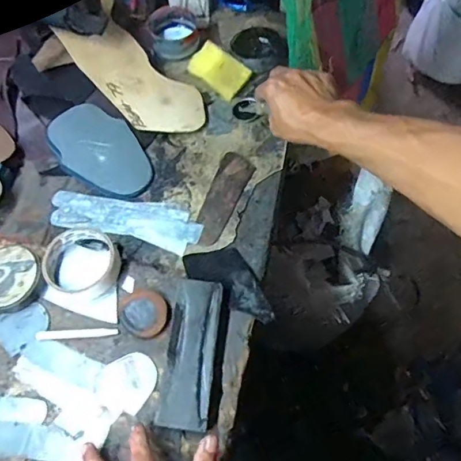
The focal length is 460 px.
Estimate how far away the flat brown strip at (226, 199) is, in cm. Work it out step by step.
Edge pixels: (243, 156), (197, 244)
True size: about 12.7 cm
Size in pixels = sqrt((243 - 197)^2 + (244 - 156)^2) = 99 px
Distance = focal length * true size / size in pixels = 460 * 12.7 / 99 = 59.0 cm
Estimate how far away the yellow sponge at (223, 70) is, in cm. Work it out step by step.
Edge pixels: (196, 52), (242, 87)
True size: about 8.6 cm
Size in pixels = sqrt((242 - 196)^2 + (87 - 52)^2) = 58 px
Distance = focal length * true size / size in pixels = 460 * 8.6 / 58 = 68.2 cm
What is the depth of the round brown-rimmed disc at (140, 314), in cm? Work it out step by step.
Edge pixels: (144, 288), (144, 339)
True size: about 5.6 cm
Size in pixels = 339 - 288 = 51 px
Distance = focal length * true size / size in pixels = 460 * 5.6 / 51 = 50.5 cm
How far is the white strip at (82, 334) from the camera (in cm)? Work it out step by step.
Edge pixels: (35, 336), (119, 332)
True size: about 9.2 cm
Size in pixels = sqrt((119 - 35)^2 + (336 - 332)^2) = 84 px
Distance = focal length * true size / size in pixels = 460 * 9.2 / 84 = 50.4 cm
